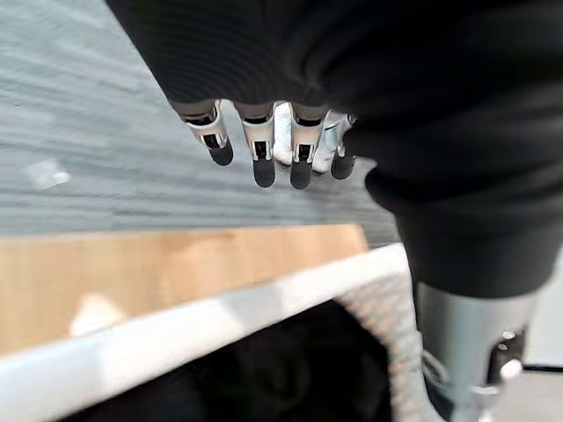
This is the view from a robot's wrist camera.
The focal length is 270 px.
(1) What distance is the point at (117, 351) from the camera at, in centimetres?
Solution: 10.2cm.
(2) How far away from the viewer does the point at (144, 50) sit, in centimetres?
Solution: 6.8cm.
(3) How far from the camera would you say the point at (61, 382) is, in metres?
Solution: 0.092m.
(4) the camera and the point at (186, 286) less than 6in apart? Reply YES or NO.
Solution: NO.
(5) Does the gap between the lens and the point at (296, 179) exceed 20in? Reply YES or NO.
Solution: NO.
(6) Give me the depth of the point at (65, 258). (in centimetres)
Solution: 15.6cm.
